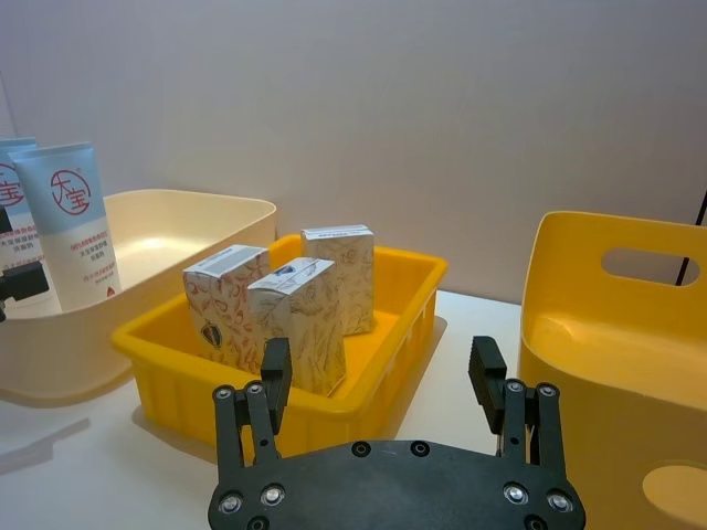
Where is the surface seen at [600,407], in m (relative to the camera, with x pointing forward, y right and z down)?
(0.180, 0.103, 0.060)

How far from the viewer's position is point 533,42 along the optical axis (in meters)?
0.403

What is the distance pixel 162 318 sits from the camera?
0.317 m

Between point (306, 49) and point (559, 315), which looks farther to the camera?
point (306, 49)

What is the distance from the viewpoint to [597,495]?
0.198 m

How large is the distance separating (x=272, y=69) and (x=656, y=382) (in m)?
0.511

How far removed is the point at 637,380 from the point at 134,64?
2.301 feet

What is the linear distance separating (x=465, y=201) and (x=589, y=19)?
7.78 inches

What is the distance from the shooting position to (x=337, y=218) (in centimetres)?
55.1

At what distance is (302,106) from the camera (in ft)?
1.691

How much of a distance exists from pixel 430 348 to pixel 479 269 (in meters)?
0.138

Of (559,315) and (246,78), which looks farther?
(246,78)

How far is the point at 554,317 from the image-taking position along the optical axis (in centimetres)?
45.2

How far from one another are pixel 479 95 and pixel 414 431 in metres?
0.327

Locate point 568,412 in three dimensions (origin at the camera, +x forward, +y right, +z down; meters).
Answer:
(0.190, 0.094, 0.065)

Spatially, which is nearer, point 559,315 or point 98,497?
point 98,497

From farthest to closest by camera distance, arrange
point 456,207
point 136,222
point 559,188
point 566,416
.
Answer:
point 136,222 → point 456,207 → point 559,188 → point 566,416

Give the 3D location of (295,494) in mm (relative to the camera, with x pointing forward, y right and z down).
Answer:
(110, -15, 59)

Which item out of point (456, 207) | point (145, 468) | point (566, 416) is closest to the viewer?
point (566, 416)

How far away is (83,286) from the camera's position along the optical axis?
38.0 centimetres

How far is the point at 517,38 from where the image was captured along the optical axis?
406mm

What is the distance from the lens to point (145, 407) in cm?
30.8

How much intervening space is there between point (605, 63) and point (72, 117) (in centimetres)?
73.5
